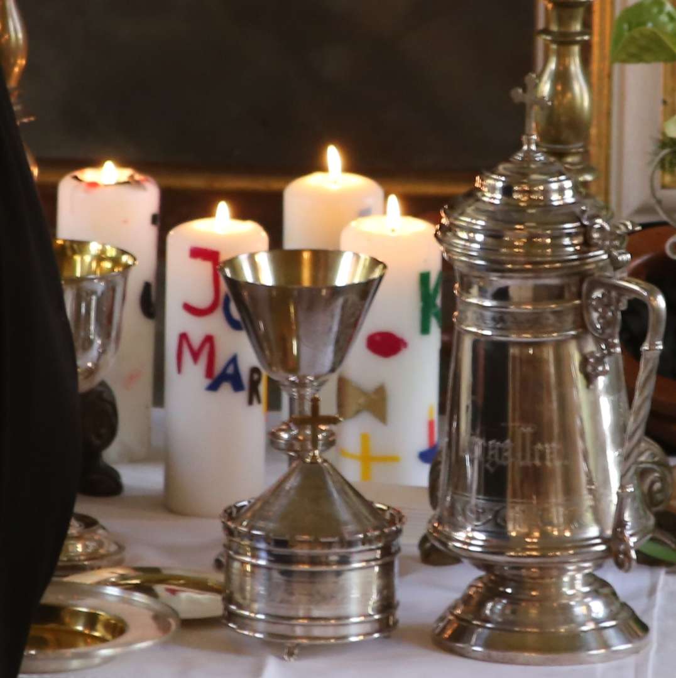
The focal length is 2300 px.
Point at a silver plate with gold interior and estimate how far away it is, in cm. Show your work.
Pixel: (165, 587)
Edge pixels: (66, 577), (222, 599)
Span in pixels = √((222 - 66)² + (599 - 577)²) = 158 px
True span ≈ 10.1 cm
Distance from the camera = focal length × true span / span in pixels = 2300 × 10.1 / 158 = 147.0 cm
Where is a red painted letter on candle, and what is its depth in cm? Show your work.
Pixel: (214, 280)
Edge pixels: (203, 315), (208, 248)
Span in pixels = √((208 - 203)² + (315 - 248)²) = 67 px
True span ≈ 4.6 cm
Distance from the camera = focal length × true span / span in pixels = 2300 × 4.6 / 67 = 157.9 cm
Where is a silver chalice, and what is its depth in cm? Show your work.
Pixel: (94, 358)
Edge pixels: (86, 567), (94, 242)
Span in pixels = √((94 - 86)² + (567 - 242)²) = 325 px
True span ≈ 21.4 cm
Distance from the camera = focal length × true span / span in pixels = 2300 × 21.4 / 325 = 151.4 cm
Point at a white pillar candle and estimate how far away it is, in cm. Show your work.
Pixel: (210, 373)
Edge pixels: (213, 516), (218, 204)
Span in pixels = √((218 - 213)² + (516 - 204)²) = 312 px
True span ≈ 21.8 cm
Distance from the camera = focal length × true span / span in pixels = 2300 × 21.8 / 312 = 160.7 cm
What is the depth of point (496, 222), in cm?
135.9
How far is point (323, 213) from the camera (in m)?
1.667
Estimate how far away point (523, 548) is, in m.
1.356
